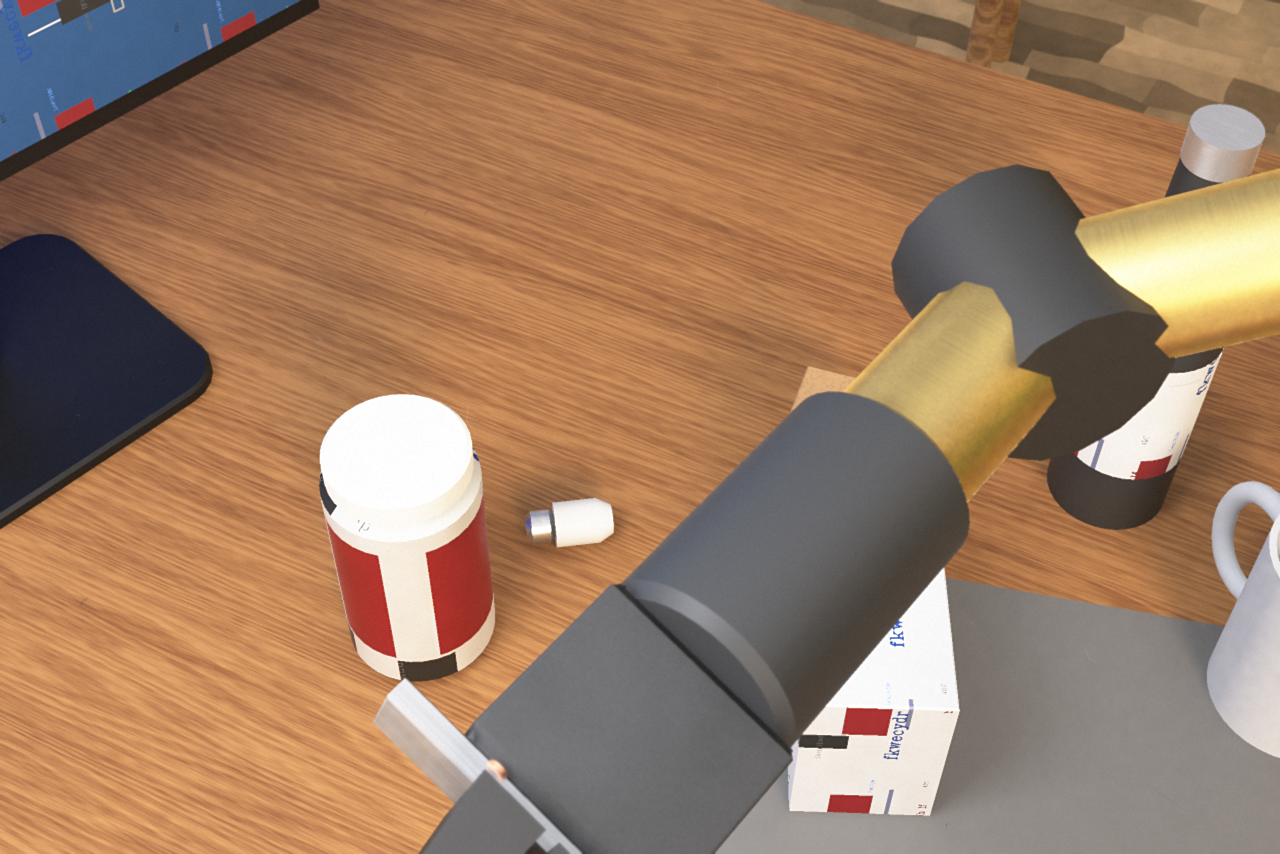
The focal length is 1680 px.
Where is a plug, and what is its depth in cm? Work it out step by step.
Position in the image: (571, 523)
Edges: (526, 528), (612, 518)
Span in pixels = √((612 - 526)² + (528 - 518)²) = 87 px
Actual span ≈ 4.2 cm
Distance from the camera = focal length · actual span / span in pixels = 1680 · 4.2 / 87 = 81.1 cm
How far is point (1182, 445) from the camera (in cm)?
80.7
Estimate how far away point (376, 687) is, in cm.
77.8
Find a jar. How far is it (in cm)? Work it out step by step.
Position in the image: (408, 536)
Edges: (333, 553), (485, 522)
Span in pixels = √((485 - 333)² + (553 - 522)²) = 155 px
Actual span ≈ 6.6 cm
Distance from the camera = focal length · actual span / span in pixels = 1680 · 6.6 / 155 = 71.5 cm
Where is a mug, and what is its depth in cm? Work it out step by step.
Position in the image: (1249, 625)
Edges: (1243, 482), (1243, 738)
Span in pixels = 738 - 482 = 256 px
Actual span ≈ 11.6 cm
Distance from the camera = focal length · actual span / span in pixels = 1680 · 11.6 / 256 = 76.1 cm
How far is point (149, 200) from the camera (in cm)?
100.1
